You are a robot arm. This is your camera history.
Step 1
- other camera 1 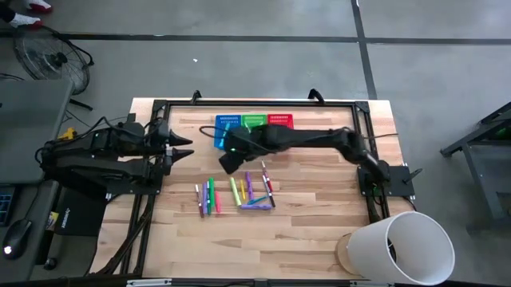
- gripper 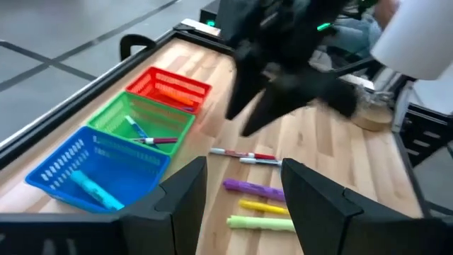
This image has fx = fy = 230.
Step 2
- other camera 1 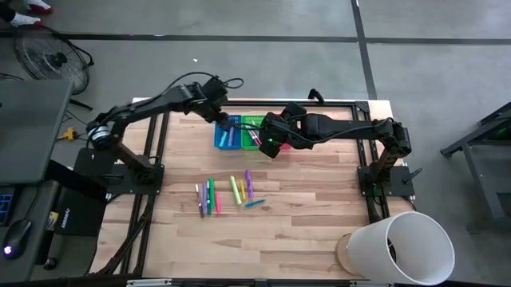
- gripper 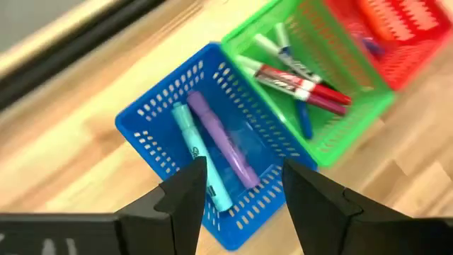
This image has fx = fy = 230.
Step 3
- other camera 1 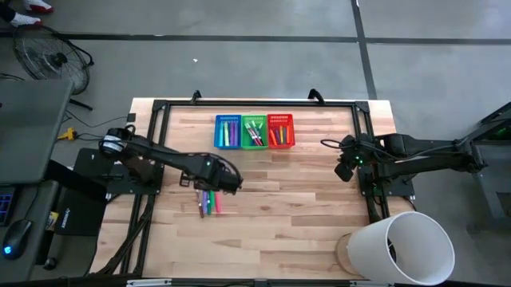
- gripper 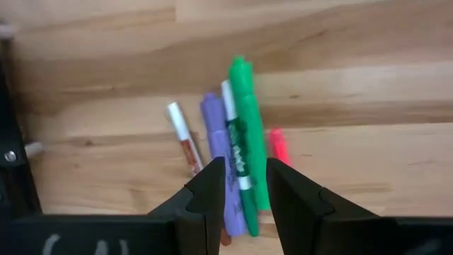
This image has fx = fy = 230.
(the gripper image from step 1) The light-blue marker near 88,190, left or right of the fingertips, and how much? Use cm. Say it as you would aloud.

Left twenty-two centimetres

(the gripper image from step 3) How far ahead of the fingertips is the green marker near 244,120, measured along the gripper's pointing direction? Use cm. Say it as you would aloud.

Seven centimetres

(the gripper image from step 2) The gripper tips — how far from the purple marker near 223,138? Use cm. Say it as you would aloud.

Thirteen centimetres

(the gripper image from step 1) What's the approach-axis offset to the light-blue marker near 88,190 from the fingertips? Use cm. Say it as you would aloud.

Nineteen centimetres

